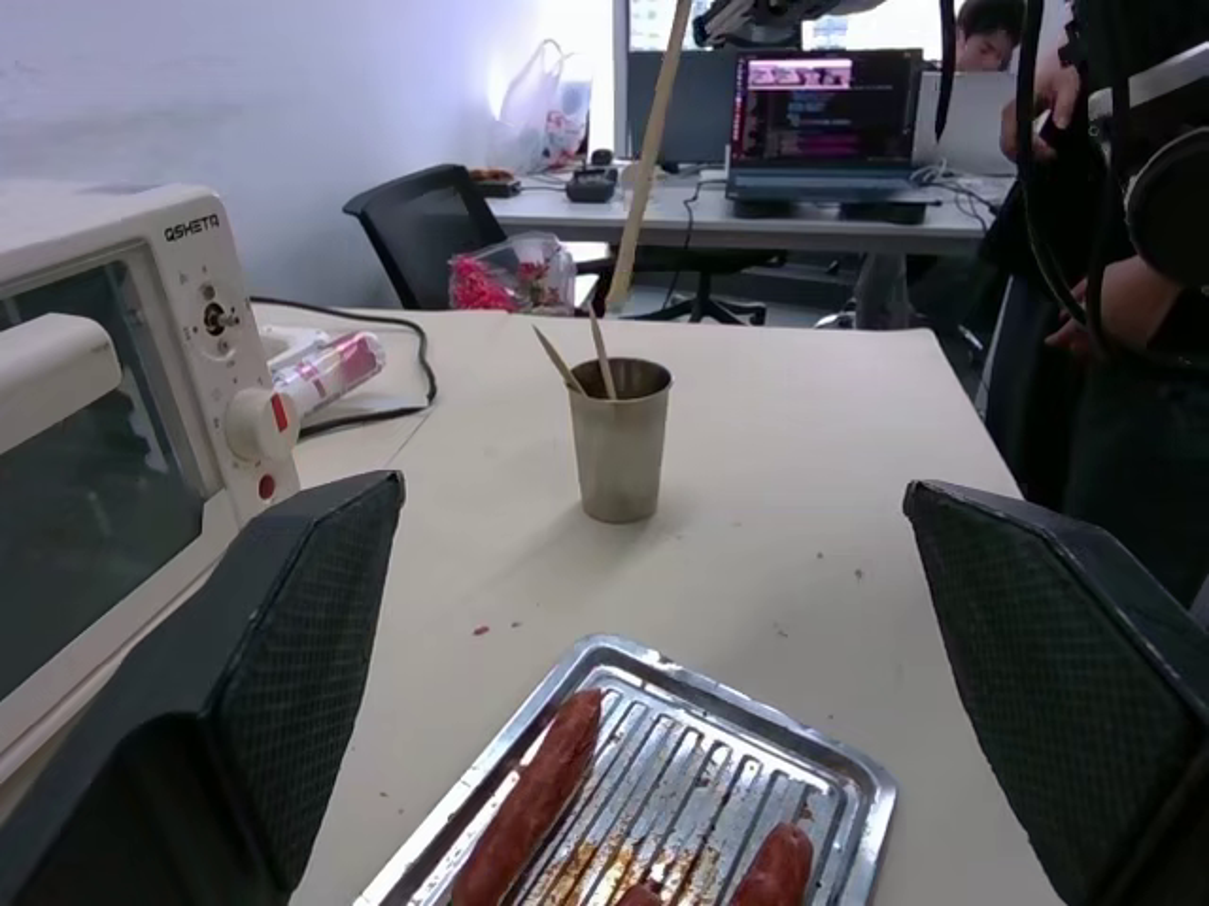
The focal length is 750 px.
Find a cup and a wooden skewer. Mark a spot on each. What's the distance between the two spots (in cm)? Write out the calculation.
Cup: pixel (618, 433), depth ≈ 41.4 cm
Wooden skewer: pixel (611, 387), depth ≈ 43.9 cm
Offset across the image ≈ 2.8 cm
Depth offset = 43.9 - 41.4 = 2.5 cm
Straight-line distance = √(offset across the image² + depth offset²) = √(2.8² + 2.5²) = 3.8 cm
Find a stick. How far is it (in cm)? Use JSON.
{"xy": [573, 382], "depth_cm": 42.2}
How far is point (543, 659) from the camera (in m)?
0.34
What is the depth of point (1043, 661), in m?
0.07
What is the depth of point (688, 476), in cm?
48.8
